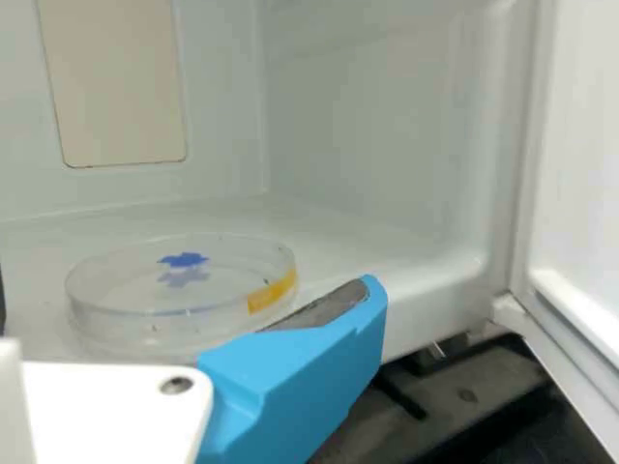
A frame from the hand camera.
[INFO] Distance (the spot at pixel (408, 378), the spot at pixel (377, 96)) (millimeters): 184
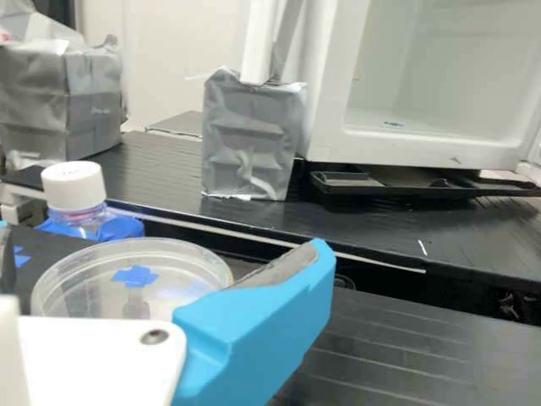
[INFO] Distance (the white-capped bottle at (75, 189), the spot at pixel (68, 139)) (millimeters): 160
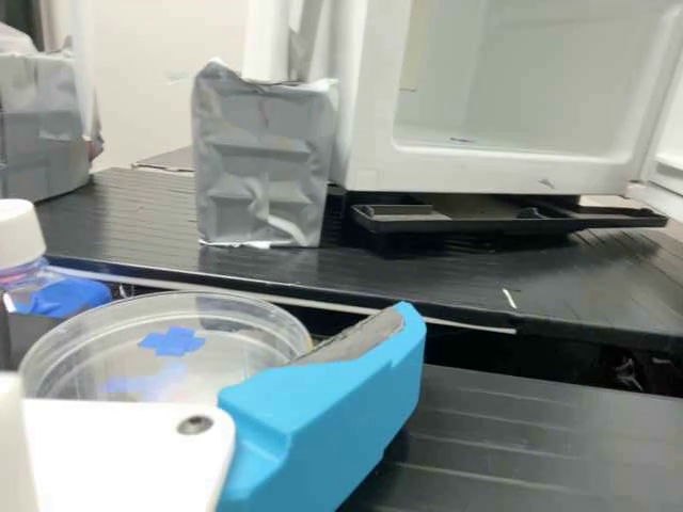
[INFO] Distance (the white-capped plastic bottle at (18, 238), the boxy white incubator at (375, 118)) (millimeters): 229
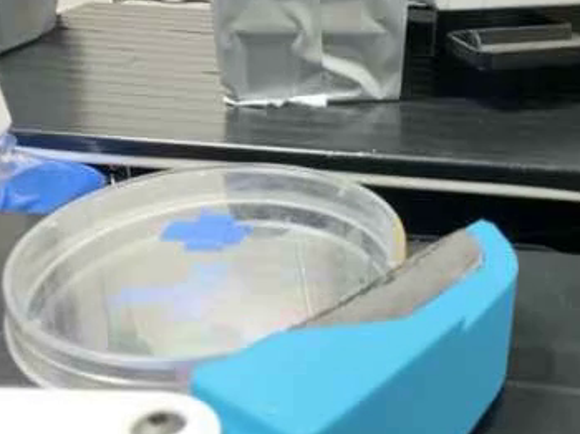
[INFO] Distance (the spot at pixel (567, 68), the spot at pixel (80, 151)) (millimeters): 252
